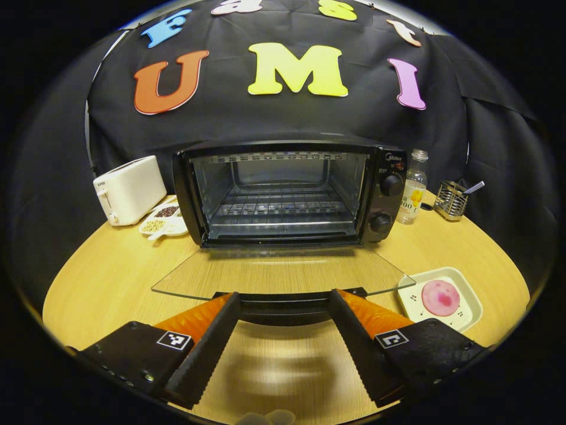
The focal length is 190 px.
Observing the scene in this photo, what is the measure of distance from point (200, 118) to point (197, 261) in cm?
49.9

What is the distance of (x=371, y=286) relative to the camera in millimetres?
225

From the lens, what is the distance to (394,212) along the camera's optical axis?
25.3cm

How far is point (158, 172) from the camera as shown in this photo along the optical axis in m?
0.483

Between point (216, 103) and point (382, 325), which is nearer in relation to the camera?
point (382, 325)

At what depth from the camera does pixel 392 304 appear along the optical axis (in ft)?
0.624

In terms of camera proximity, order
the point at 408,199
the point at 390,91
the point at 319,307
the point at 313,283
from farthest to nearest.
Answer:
the point at 390,91 > the point at 408,199 > the point at 313,283 > the point at 319,307

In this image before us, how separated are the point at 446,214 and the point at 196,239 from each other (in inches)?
22.55

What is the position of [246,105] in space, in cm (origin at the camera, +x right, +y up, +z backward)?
(-11.9, 38.7, -50.3)

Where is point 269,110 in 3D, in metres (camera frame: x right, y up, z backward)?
(-0.044, 0.370, -0.518)

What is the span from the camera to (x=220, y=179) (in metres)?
0.352

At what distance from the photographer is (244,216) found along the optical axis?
0.328m

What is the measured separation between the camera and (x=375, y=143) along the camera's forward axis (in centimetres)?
23.7

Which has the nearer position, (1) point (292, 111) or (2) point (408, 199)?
(2) point (408, 199)

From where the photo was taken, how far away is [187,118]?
486 millimetres

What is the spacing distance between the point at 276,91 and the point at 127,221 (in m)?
0.613

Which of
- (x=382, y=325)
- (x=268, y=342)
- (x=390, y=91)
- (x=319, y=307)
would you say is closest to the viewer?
(x=382, y=325)

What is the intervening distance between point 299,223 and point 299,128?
404mm

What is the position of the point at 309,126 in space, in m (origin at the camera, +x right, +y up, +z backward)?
(0.085, 0.315, -0.547)

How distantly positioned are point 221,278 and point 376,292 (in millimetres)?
221

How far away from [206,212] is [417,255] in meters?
0.376

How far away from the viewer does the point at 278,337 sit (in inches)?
6.52

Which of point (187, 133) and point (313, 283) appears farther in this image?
point (187, 133)
